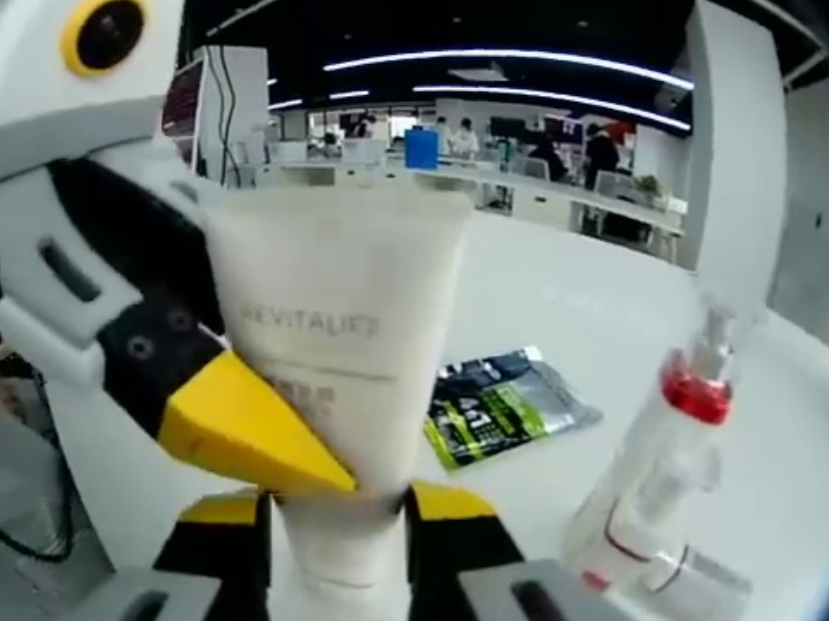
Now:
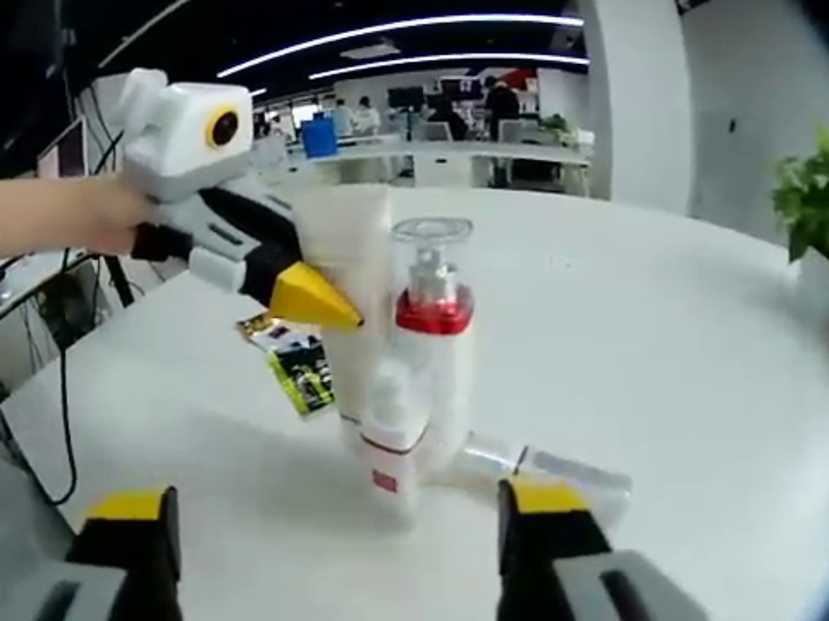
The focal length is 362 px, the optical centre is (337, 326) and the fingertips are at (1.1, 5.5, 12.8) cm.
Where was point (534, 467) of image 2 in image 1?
[695, 568]
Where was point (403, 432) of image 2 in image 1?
[660, 538]
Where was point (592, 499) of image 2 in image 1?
[725, 601]
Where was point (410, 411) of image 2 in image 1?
[676, 513]
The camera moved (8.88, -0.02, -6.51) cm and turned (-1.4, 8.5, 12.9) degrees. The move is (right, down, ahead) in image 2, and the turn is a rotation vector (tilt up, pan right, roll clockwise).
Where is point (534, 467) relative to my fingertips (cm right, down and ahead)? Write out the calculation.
In image 1: (695, 568)
Lens distortion: too large to triangulate
Depth by eye ~ 18.5 cm
Right of the camera ~ 11.9 cm
Down from the camera ~ 8.6 cm
Offset = (right, down, depth) - fingertips = (11.9, 8.6, 18.5) - (1.1, 5.5, 12.8) = (10.8, 3.1, 5.7) cm
Would closing now pinch that exact spot? no
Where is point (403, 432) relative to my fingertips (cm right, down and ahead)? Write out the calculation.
In image 1: (660, 538)
Lens distortion: too large to triangulate
Depth by eye ~ 15.5 cm
Right of the camera ~ 2.9 cm
Down from the camera ~ 4.7 cm
Offset = (right, down, depth) - fingertips = (2.9, 4.7, 15.5) - (1.1, 5.5, 12.8) = (1.8, -0.8, 2.7) cm
Would closing now pinch that exact spot? no
